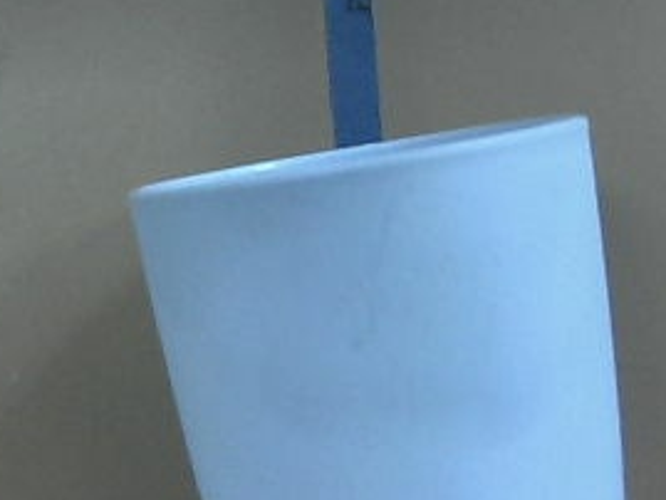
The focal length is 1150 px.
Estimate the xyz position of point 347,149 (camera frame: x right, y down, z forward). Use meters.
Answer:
(0.004, -0.025, 0.283)

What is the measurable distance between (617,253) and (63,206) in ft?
0.45

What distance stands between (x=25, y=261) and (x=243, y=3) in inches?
3.30

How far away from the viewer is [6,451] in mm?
284

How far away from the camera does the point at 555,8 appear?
0.930 ft

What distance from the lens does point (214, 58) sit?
283 millimetres

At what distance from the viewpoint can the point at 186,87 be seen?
283 mm

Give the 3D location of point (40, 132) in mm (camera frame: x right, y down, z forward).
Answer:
(-73, -29, 283)

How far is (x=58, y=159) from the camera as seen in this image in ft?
0.93

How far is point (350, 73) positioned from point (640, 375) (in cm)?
10.1

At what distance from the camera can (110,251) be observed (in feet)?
0.93

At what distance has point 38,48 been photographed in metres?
0.28

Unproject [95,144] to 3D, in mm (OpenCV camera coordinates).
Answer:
(-59, -26, 283)

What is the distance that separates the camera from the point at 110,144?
283mm

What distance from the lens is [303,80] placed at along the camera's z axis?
28.3cm
